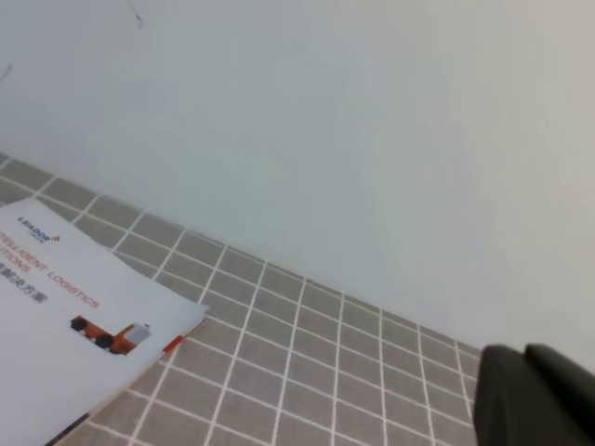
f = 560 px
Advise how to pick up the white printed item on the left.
Grip it gently by a free edge and lift slowly so it doesn't crease or tear.
What is the distance between the camera and the point at <351, 23>, in millimeters?
Somewhere near 495 mm.
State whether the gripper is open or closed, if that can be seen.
Can't tell from this view.
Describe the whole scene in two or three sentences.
A white printed sheet with logistics branding lies on a dark surface marked with a grid of pale lines. Behind the surface is a plain, pale wall. A blurry dark shape fills the lower right corner.
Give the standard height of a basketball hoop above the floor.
10 feet (3.05 m)
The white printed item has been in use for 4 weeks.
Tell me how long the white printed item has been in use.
It has been in use for 4 weeks.
